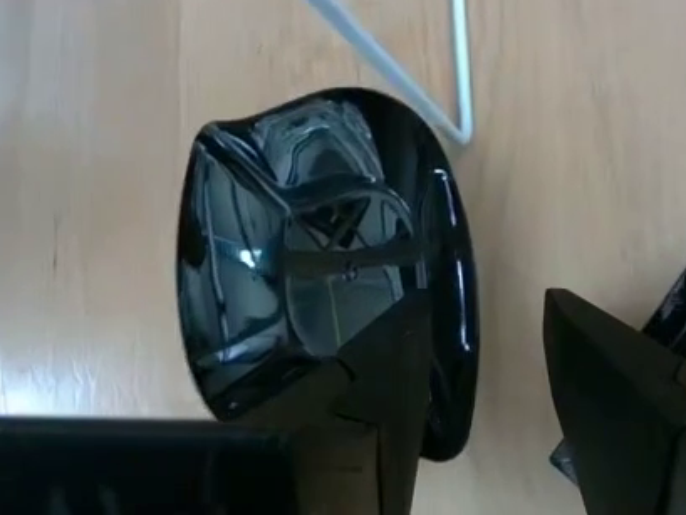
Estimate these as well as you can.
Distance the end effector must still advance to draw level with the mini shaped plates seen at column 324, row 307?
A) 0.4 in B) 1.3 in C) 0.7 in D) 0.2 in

B) 1.3 in

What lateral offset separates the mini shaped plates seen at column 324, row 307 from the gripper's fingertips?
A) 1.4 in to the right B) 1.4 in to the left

B) 1.4 in to the left

